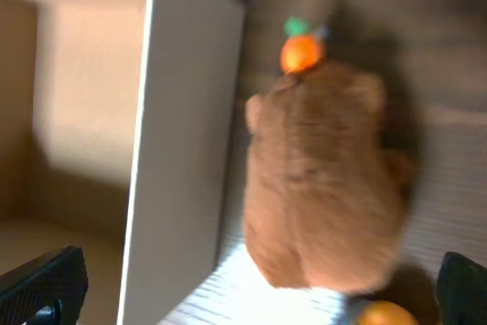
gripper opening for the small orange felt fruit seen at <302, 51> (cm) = 2
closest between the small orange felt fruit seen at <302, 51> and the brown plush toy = brown plush toy
